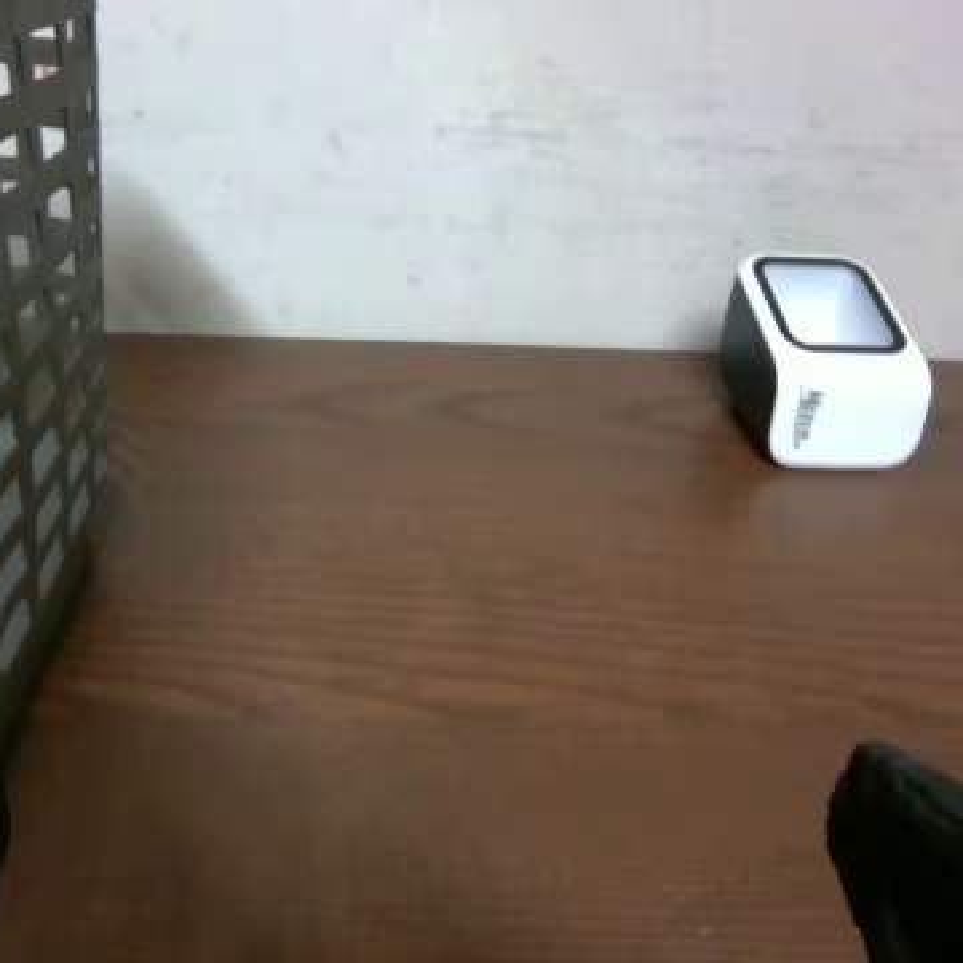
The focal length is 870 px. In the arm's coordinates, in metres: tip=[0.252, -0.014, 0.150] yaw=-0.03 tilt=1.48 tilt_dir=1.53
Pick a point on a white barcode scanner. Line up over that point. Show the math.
White barcode scanner: pixel (825, 370)
Going straight down, the gripper lands: below the picture
Gap right in the picture ≈ 0.228 m
Gap up in the picture ≈ 0.366 m
Picture right, in the arm's axes = (cos(yaw), sin(yaw)) = (cos(-0.03), sin(-0.03)) = (1.000, -0.030)
Picture up, in the arm's axes = (-sin(yaw), cos(yaw)) = (0.030, 1.000)
Move = gap right · picture right + gap up · picture up = 0.228 · (1.000, -0.030) + 0.366 · (0.030, 1.000) = (0.239, 0.359) m
Goal = tip + move = (0.252, -0.014) + (0.239, 0.359) = (0.491, 0.345) m
Length of the move = √(0.239² + 0.359²) = 0.431 m
Lined up to begin with (within 0.02 m)? 0.431 ≥ 0.02, so no
